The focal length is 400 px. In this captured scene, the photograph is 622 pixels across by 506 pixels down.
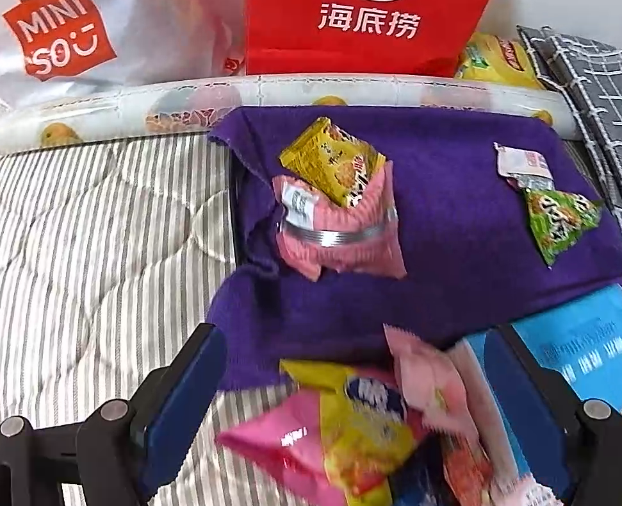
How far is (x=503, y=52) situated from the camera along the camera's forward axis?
41.8cm

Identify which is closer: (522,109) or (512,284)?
(512,284)

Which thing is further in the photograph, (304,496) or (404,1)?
(404,1)

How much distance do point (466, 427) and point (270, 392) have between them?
11.9cm

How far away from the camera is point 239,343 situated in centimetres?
20.9

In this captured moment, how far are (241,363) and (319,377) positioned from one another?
46 millimetres

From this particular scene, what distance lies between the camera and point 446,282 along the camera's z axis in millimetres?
282

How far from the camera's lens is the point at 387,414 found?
0.180 meters

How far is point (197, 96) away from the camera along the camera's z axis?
0.986ft

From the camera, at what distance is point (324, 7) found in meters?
0.304

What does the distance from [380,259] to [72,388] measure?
0.227 metres

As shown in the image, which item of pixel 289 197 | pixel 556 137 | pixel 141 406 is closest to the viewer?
pixel 141 406

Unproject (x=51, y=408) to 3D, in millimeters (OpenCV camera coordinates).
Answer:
(-174, 104, 205)

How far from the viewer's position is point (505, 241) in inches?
12.11

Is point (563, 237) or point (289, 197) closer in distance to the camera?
point (289, 197)

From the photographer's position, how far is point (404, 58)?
0.354 metres

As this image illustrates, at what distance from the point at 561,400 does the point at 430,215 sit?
0.836 feet

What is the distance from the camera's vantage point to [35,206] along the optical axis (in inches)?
11.01

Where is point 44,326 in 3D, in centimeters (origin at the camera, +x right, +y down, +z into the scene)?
(-19.3, 5.5, 23.3)

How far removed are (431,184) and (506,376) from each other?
26.0cm

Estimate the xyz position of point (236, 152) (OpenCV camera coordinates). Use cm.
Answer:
(-5.7, -7.4, 28.6)

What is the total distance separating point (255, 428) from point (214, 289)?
11.3 cm

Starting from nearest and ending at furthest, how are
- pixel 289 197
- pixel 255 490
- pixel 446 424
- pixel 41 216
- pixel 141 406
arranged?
pixel 141 406
pixel 446 424
pixel 255 490
pixel 289 197
pixel 41 216
